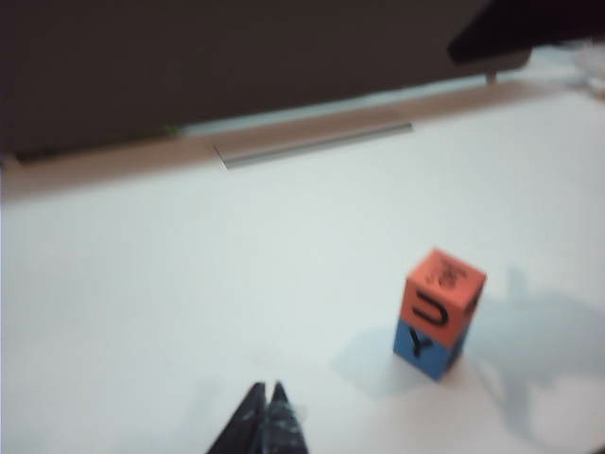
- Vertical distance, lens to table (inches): 14
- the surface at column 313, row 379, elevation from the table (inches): 0
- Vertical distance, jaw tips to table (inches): 10
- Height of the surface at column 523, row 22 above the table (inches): 12
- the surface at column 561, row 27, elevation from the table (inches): 12
